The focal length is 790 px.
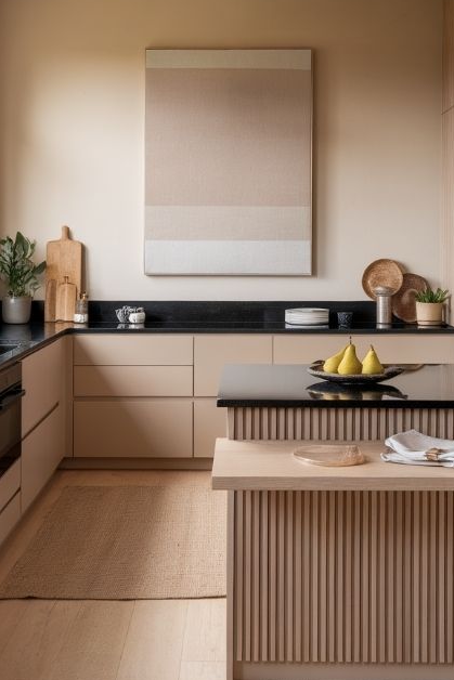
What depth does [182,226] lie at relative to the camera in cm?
487

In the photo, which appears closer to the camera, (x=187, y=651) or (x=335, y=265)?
(x=187, y=651)

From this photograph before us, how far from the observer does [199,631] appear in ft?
9.04

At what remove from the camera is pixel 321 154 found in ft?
16.0

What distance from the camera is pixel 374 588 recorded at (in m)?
2.40

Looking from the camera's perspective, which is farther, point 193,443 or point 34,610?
point 193,443

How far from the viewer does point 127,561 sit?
10.9 feet

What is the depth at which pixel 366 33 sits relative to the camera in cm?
481

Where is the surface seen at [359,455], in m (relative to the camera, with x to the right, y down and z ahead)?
(0.36, 0.31, 2.17)

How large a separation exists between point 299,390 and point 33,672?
1181mm

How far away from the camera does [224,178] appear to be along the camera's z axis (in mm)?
4833

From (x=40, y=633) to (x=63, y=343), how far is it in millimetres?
2032

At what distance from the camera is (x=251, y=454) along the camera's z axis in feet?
7.39

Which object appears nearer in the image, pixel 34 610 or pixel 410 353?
pixel 34 610

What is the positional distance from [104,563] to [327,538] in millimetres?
1266

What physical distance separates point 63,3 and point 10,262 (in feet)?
5.45

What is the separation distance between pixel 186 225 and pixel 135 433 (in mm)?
1309

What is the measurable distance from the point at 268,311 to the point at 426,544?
8.85 feet

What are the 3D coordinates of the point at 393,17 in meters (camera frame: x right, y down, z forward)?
(1.04, -2.01, 4.79)

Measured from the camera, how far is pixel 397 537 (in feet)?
7.84

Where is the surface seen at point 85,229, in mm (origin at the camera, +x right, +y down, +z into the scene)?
(-898, -702, 4938)
